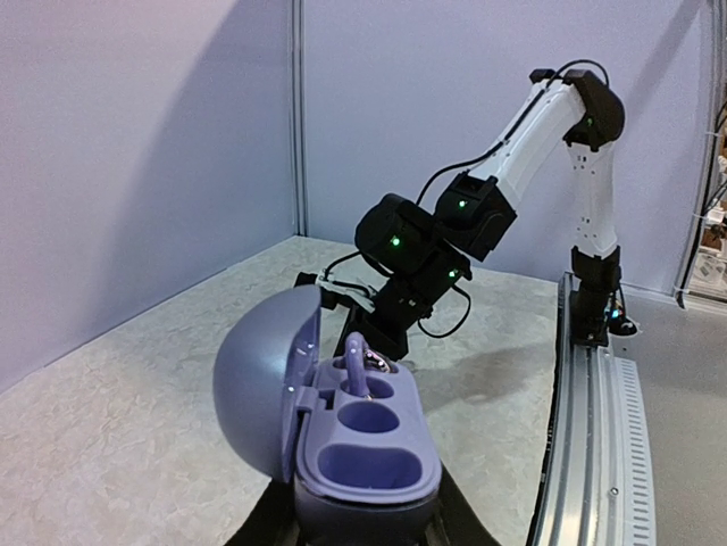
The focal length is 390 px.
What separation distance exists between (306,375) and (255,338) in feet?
0.06

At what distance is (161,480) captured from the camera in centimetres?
33.3

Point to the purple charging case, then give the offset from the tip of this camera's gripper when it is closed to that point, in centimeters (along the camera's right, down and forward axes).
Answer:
(365, 461), offset (0.1, -1.7, -2.6)

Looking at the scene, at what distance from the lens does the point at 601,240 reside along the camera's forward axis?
52.1cm

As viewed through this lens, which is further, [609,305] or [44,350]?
[609,305]

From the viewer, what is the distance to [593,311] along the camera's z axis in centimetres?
59.1

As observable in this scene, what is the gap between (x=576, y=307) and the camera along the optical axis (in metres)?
0.62

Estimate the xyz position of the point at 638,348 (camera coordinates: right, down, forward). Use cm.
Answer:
(47.9, 13.9, 53.7)

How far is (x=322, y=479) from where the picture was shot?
58mm

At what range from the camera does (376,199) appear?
3.278 ft

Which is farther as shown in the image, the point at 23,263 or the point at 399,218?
the point at 23,263

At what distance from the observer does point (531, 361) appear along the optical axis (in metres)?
0.54

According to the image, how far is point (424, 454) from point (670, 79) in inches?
35.81

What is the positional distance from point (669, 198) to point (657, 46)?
33.0 centimetres

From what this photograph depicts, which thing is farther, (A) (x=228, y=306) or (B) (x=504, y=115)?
(B) (x=504, y=115)

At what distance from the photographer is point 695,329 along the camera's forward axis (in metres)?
0.57

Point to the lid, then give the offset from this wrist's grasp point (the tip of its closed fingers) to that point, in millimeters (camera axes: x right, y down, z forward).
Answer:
[264,382], offset (-19, -31, -23)

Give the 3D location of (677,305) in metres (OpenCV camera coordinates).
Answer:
(0.712, 0.084, 0.664)

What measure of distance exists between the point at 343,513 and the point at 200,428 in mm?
432
